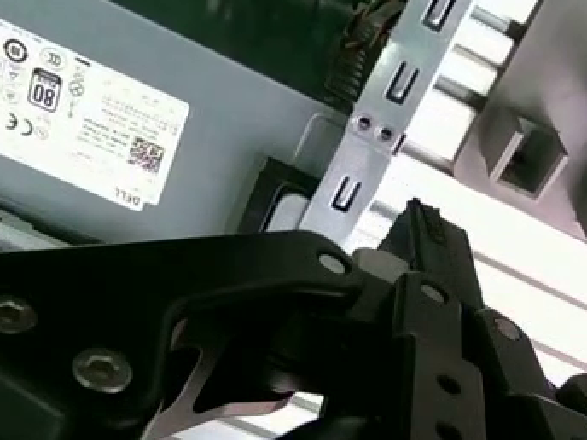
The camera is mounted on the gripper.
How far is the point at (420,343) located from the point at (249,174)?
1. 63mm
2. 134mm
2.
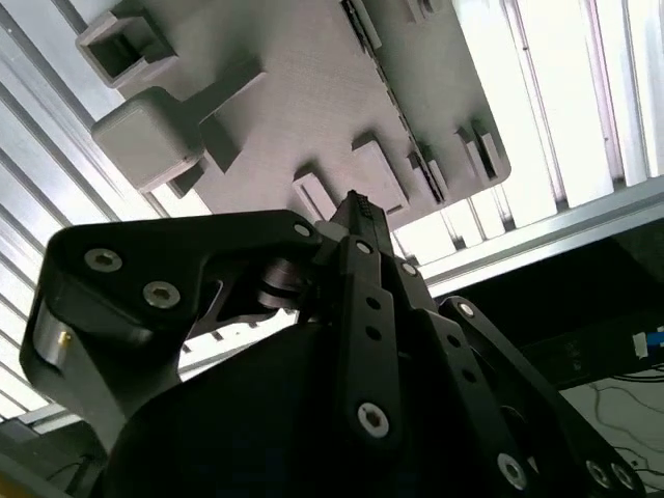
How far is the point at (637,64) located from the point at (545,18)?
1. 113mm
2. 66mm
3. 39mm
2.
